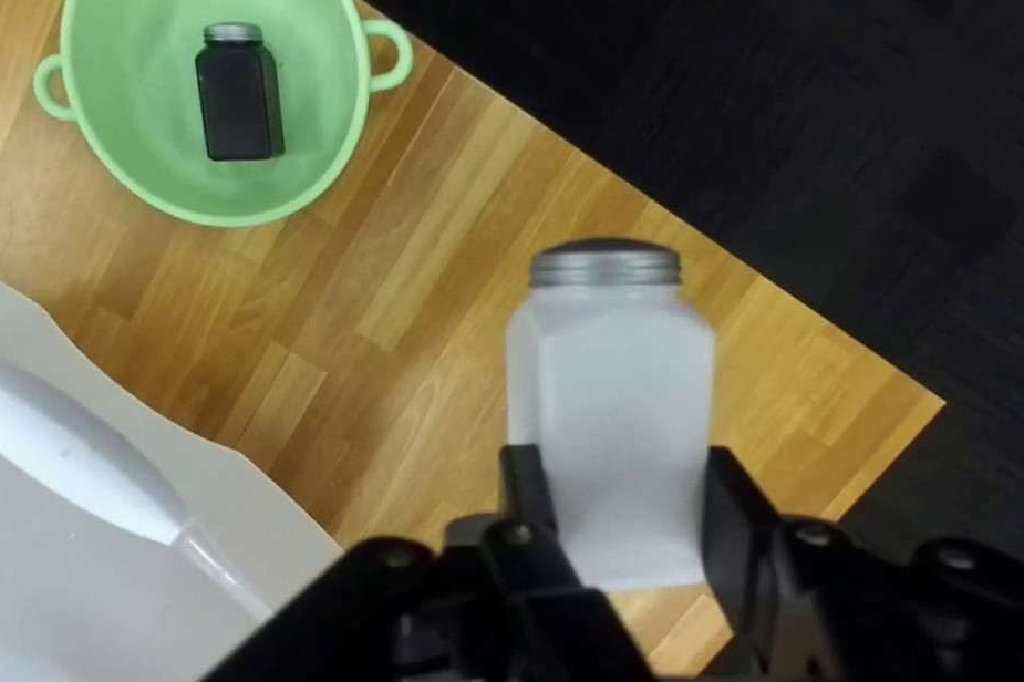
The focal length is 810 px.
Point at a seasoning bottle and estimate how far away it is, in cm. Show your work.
Pixel: (236, 68)
Opposite edges: (200, 95), (277, 87)
Size in pixels = sqrt((277 - 200)^2 + (95 - 87)^2) = 77 px
Physical size ≈ 4.1 cm
Distance = focal length * physical size / size in pixels = 810 * 4.1 / 77 = 43.1 cm
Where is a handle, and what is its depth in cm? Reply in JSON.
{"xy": [393, 75], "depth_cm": 41.9}
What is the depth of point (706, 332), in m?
0.154
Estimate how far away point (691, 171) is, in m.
1.234
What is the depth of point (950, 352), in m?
1.328
